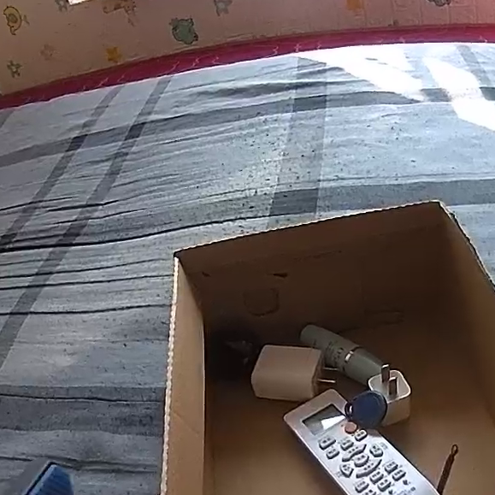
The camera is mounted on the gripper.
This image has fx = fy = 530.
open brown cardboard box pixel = 185,474
